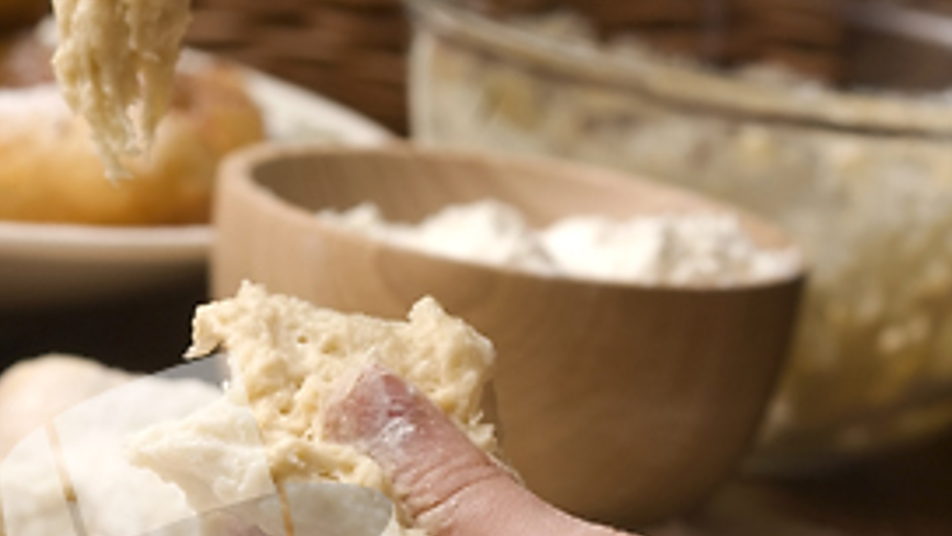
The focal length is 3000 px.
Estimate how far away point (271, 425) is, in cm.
56.6
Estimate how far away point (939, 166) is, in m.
0.807
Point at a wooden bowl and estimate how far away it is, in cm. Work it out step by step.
Pixel: (554, 341)
Edge pixels: (225, 166), (757, 418)
Size in pixels = √((757 − 225)² + (418 − 166)²) = 589 px
Actual size ≈ 14.5 cm
Distance from the camera = focal length × actual size ÷ size in pixels = 3000 × 14.5 ÷ 589 = 73.9 cm
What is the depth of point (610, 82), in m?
0.819
